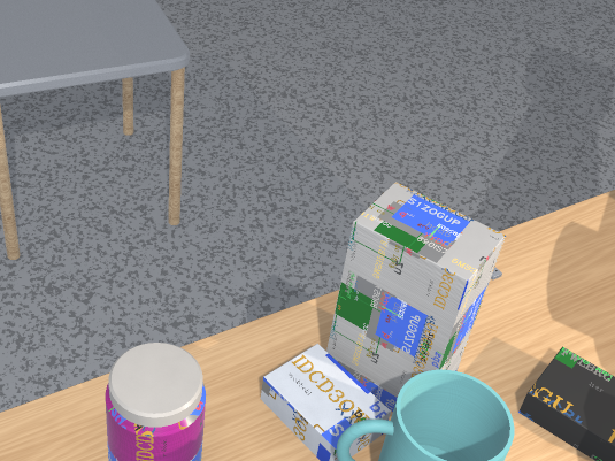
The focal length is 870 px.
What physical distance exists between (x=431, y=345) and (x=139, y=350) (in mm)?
224

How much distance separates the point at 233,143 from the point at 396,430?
174.7 centimetres

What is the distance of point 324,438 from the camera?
0.69 meters

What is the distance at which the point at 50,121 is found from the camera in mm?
2297

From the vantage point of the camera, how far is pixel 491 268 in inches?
26.91

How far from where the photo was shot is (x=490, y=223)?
7.201ft

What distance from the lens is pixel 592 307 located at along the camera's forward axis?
2.890 feet

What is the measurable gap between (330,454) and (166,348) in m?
0.16

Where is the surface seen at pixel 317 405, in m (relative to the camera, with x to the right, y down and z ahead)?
(0.008, 0.141, 0.710)

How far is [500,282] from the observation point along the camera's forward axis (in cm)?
89.2

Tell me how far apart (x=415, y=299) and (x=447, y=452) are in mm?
145

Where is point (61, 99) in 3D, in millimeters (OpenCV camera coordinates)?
(-688, -367, 2379)

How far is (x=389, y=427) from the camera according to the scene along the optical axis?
64.0cm

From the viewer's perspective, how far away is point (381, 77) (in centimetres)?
265.4

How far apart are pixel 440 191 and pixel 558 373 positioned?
1.52 metres

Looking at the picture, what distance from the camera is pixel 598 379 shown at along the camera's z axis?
0.77m

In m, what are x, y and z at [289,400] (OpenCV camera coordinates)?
(-0.015, 0.138, 0.710)
